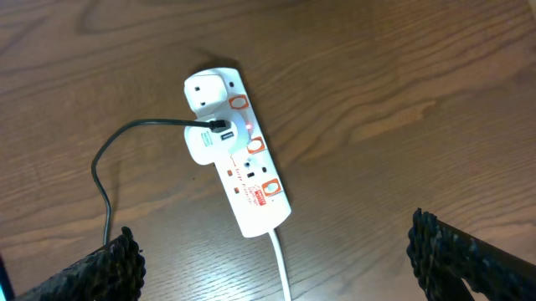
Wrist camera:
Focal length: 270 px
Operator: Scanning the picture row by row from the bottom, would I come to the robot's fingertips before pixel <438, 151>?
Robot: yes
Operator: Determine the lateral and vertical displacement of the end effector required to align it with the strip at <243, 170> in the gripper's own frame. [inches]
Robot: left by 1.1 inches, down by 3.4 inches
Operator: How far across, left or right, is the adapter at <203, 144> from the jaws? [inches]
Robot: left by 2.6 inches
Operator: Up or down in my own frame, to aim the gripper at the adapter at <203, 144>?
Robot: down
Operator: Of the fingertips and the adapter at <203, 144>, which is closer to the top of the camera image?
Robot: the adapter at <203, 144>
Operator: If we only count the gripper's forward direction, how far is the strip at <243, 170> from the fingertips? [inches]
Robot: roughly 8.2 inches
